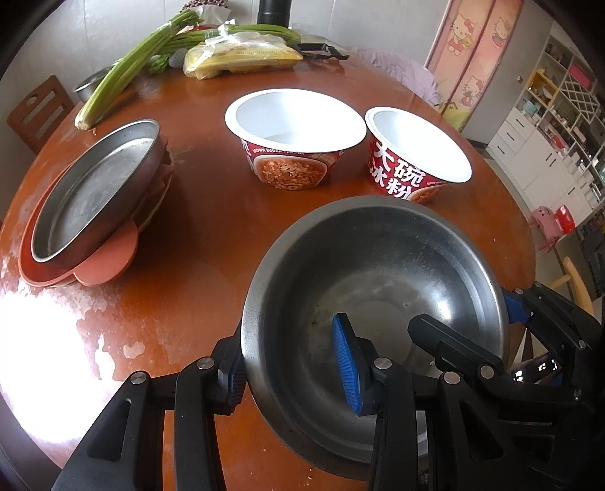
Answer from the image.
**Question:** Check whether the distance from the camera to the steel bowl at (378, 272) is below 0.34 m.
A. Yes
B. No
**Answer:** A

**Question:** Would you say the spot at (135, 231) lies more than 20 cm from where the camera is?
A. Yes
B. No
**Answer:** B

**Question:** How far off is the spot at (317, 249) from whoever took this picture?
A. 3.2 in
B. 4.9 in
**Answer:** B

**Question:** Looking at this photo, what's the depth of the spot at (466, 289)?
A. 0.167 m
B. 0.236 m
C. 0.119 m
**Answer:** C

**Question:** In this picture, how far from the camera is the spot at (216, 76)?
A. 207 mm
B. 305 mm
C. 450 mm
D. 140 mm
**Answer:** B

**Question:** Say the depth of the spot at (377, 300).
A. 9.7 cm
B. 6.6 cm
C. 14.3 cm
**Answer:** C

